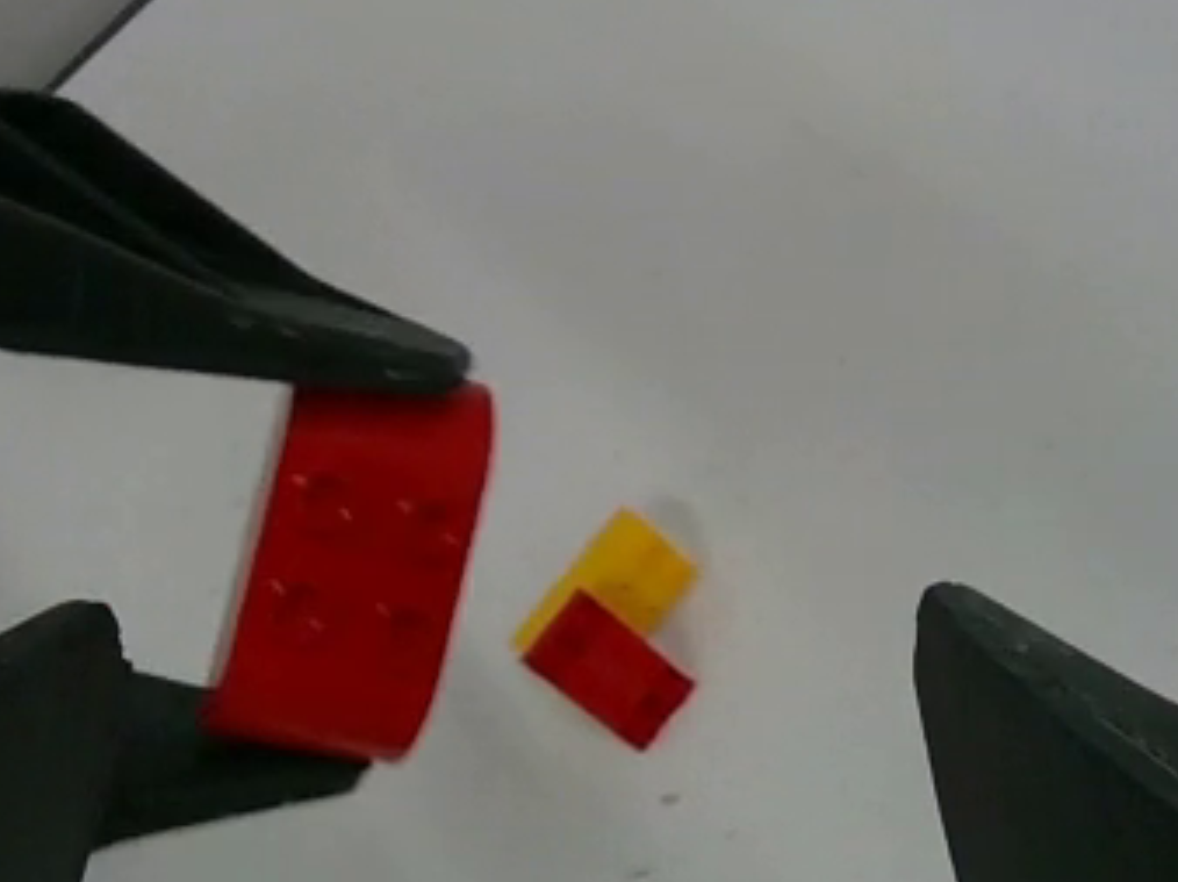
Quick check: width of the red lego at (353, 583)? My estimate is 3.1cm.
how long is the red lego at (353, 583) Around 5.4cm, longest side.
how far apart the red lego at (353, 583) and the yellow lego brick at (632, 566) My estimate is 28.0cm.
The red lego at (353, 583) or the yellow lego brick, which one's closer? Going with the red lego.
